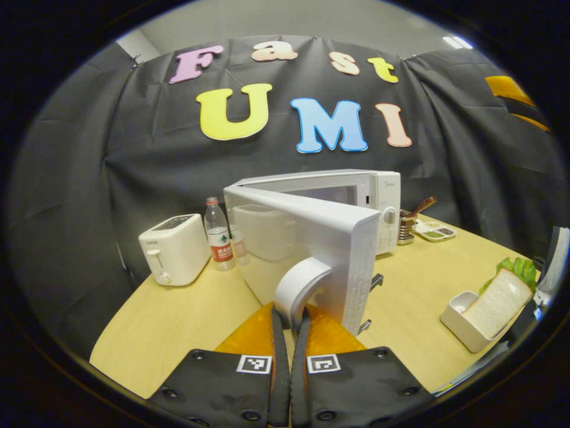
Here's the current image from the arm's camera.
### Could you estimate how far the spot at (322, 332) is from the camera?
[A] 16.2 centimeters [B] 29.2 centimeters [C] 9.0 centimeters
[C]

### Ranking the spot at (383, 207) and the spot at (227, 130) by distance from the camera, which comes out farther?
[A] the spot at (227, 130) [B] the spot at (383, 207)
[A]

### Can you estimate how far the spot at (383, 207) is from the spot at (322, 332)?
[A] 45.2 centimeters [B] 83.1 centimeters [C] 153.0 centimeters [D] 281.4 centimeters
[A]

### What's the depth of the spot at (297, 127) in this frame?
[A] 144.3 centimeters [B] 266.3 centimeters [C] 78.2 centimeters [D] 491.5 centimeters
[C]

### Find out if the spot at (327, 322) is farther than 20 centimeters from the camera
[A] No [B] Yes
[A]

### The spot at (152, 280) is less than 30 centimeters from camera, true?
[A] No [B] Yes
[A]

